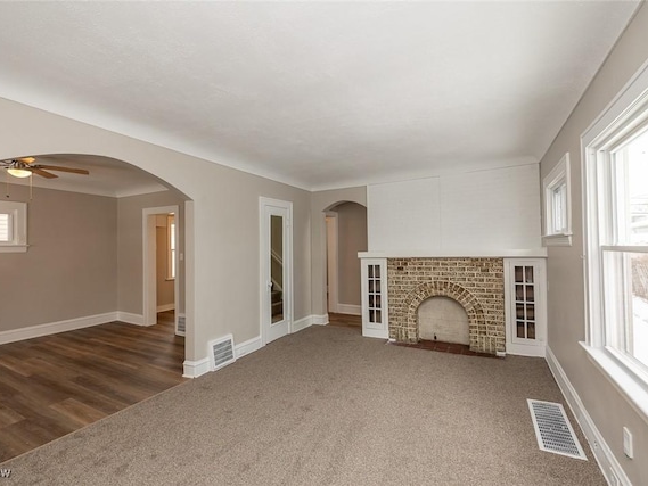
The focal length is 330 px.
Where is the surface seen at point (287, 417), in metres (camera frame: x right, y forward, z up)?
(-0.31, 2.71, -1.45)

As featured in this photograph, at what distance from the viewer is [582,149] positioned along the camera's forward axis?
93.6 inches

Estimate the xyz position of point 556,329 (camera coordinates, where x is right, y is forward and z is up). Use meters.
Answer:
(2.46, 3.56, -0.92)

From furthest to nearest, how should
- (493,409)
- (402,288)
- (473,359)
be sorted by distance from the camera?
(402,288), (473,359), (493,409)

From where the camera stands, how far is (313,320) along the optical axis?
19.7 ft

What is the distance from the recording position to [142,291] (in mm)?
5978

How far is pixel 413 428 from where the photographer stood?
8.41ft

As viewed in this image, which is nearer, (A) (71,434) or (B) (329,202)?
(A) (71,434)

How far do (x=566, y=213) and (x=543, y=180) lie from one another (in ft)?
4.42

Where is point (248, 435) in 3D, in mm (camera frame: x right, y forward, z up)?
(-573, 2443, -1456)

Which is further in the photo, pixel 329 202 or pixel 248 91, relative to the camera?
pixel 329 202

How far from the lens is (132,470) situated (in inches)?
80.1

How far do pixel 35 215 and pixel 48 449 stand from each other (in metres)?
4.49

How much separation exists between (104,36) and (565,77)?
290 cm

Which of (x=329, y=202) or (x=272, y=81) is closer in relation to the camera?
(x=272, y=81)

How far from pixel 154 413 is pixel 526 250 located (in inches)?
176

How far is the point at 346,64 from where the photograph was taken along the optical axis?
204cm

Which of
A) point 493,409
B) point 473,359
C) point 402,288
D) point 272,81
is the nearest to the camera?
point 272,81

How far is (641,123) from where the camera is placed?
1.73 metres

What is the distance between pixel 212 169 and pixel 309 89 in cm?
201

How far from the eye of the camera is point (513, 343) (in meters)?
4.36

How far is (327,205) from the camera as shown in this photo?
5901 millimetres

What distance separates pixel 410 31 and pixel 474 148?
8.34 feet
